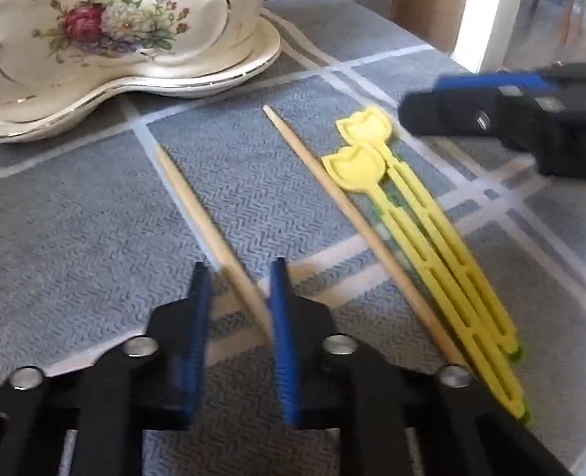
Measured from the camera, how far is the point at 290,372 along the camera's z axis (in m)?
0.080

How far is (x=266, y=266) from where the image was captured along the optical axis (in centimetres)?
13.9

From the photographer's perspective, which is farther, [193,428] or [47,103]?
[47,103]

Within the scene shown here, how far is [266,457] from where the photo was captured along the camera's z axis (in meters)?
0.100

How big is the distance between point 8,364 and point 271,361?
95 millimetres

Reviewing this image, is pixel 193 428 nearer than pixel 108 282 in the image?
Yes

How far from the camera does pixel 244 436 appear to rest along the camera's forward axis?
0.104m

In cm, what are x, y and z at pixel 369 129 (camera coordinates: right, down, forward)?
(3.9, -5.2, 18.0)

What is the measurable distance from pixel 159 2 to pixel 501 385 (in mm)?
193

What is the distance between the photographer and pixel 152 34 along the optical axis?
140 mm

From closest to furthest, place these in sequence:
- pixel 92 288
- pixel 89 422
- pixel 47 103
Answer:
pixel 89 422 < pixel 92 288 < pixel 47 103

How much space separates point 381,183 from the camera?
16.4 centimetres

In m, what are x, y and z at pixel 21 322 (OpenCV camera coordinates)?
(-0.099, 0.036, 0.114)

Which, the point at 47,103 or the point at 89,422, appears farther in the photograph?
the point at 47,103

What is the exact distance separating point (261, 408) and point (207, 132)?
0.130 meters

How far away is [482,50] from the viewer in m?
1.027

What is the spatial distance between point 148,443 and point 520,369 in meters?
0.128

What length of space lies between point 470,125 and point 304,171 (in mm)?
76

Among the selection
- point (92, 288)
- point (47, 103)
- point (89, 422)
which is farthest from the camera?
point (47, 103)

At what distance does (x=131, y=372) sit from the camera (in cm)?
7.0

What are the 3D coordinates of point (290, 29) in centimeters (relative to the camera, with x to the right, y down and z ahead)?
(0.1, -14.7, 24.1)

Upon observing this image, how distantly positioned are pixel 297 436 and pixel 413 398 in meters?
0.045

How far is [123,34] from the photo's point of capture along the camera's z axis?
0.137 m
